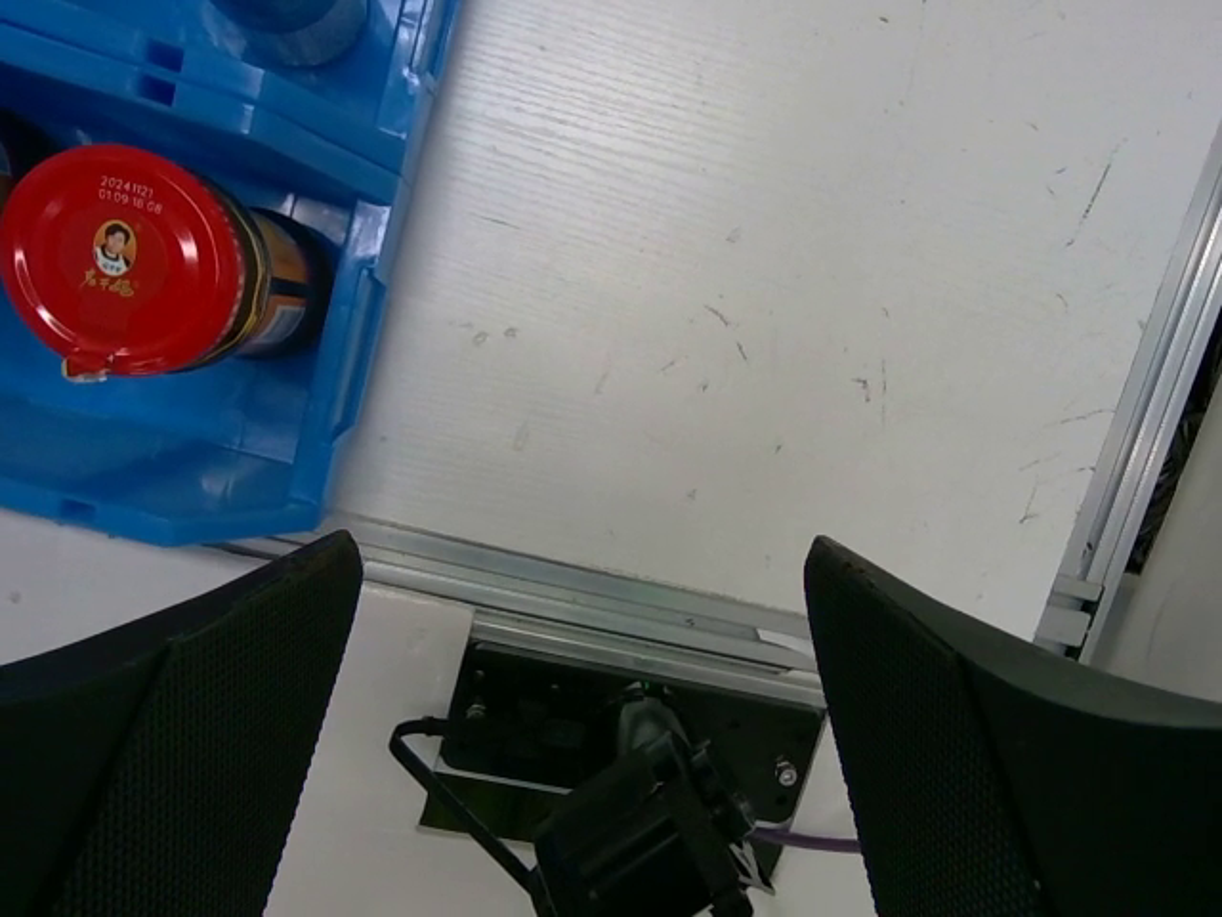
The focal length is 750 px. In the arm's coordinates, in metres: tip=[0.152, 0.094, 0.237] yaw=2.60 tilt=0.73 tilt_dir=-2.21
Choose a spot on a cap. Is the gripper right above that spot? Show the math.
Cap: at (121, 256)
Where the gripper would land: (557, 430)
Error right in the picture ≈ -0.127 m
Error up in the picture ≈ 0.065 m
Picture right, in the arm's axes = (cos(yaw), sin(yaw)) = (cos(2.60), sin(2.60)) = (-0.857, 0.516)
Picture up, in the arm's axes = (-sin(yaw), cos(yaw)) = (-0.516, -0.857)
Move = error right × picture right + error up × picture up = -0.127 × (-0.857, 0.516) + 0.065 × (-0.516, -0.857) = (0.075, -0.121) m
New position = tip + move = (0.152, 0.094) + (0.075, -0.121) = (0.227, -0.027) m
Distance to move = √(0.075² + (-0.121)²) = 0.142 m
Lined up (within 0.02 m)? 0.142 ≥ 0.02, so no
